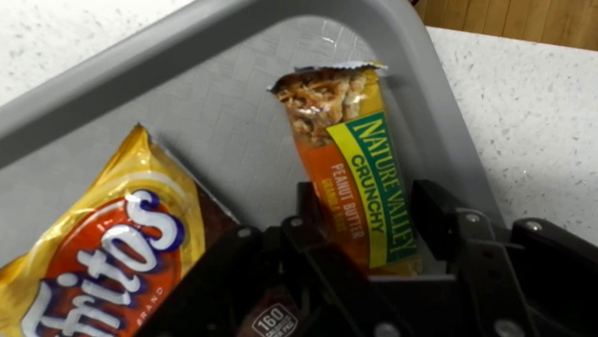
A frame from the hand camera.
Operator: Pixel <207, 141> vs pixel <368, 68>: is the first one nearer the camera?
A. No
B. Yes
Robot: A
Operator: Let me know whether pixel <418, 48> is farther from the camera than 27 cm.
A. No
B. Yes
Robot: A
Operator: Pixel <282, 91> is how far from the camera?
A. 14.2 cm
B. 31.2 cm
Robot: A
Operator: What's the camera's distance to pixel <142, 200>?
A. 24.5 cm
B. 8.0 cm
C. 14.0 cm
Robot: C
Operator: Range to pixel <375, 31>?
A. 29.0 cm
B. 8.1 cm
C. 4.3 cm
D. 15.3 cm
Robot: D
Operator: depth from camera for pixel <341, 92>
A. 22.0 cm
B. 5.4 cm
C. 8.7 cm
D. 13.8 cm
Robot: D
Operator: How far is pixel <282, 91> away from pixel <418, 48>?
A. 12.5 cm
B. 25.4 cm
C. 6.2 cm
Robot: C
